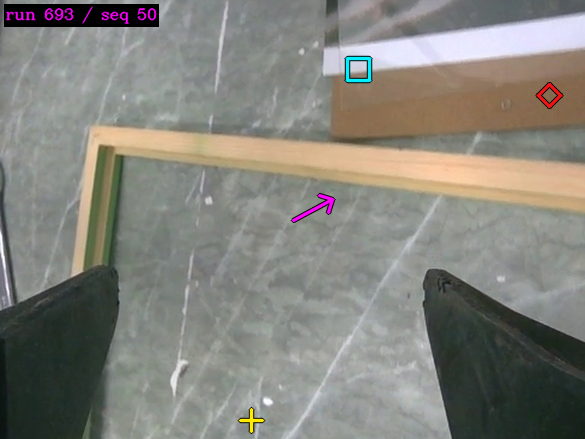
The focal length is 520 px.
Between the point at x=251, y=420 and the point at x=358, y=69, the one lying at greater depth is the point at x=251, y=420.
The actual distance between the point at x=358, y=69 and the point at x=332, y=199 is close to 78mm.
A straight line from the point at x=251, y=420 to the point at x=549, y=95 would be 269mm long.
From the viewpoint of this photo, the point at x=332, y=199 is 316mm away.
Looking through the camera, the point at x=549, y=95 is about 244mm away.
